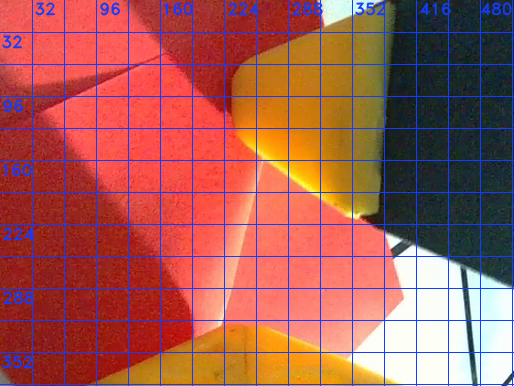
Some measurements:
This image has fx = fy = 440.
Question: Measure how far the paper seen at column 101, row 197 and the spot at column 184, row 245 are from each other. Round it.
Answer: 0.02 metres

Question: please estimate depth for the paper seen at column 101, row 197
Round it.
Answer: 0.08 metres

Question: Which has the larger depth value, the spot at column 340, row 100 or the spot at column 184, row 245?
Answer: the spot at column 184, row 245

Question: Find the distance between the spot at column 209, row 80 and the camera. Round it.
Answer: 0.09 metres

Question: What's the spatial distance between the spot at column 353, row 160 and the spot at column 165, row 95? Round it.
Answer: 0.04 metres

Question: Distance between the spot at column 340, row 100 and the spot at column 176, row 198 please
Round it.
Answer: 0.04 metres

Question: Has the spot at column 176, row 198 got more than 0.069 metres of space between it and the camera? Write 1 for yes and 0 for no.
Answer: 1

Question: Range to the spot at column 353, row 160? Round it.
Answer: 0.07 metres

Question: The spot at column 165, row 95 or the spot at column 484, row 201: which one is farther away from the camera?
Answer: the spot at column 165, row 95

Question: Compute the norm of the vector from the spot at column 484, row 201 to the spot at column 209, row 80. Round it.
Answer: 0.06 metres

